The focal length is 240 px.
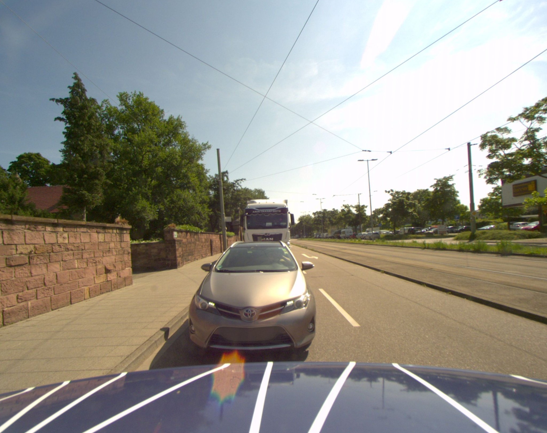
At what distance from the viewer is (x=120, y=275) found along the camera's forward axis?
7.35 metres

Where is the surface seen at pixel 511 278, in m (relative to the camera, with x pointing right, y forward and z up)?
(7.36, 7.48, -1.94)

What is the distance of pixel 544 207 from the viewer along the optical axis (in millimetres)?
27794

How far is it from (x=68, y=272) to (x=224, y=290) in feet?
14.8

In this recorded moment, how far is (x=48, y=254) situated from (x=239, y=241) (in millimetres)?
31873

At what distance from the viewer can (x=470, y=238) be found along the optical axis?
1015 inches

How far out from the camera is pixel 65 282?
5.36 meters

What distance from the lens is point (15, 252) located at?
4378 millimetres

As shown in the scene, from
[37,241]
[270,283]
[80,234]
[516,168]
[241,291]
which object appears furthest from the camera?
[516,168]

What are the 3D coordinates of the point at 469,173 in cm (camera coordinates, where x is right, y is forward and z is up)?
(2111, 2710, 443)

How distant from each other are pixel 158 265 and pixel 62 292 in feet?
24.9

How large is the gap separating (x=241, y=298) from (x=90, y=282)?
5.25 metres

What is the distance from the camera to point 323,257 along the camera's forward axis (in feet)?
58.5

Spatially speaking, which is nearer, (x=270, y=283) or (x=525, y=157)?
(x=270, y=283)

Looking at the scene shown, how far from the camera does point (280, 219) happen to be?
1466 cm

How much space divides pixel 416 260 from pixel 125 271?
13.2m

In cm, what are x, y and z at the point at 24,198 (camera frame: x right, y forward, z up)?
(-2069, 2016, 137)

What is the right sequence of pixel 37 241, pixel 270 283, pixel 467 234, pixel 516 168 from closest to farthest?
pixel 270 283, pixel 37 241, pixel 516 168, pixel 467 234

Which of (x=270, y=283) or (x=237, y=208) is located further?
(x=237, y=208)

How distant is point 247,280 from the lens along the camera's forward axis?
390 centimetres

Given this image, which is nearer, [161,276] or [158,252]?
[161,276]

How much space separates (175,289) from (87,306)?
2.42 meters

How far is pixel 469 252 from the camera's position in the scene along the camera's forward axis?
44.6 feet
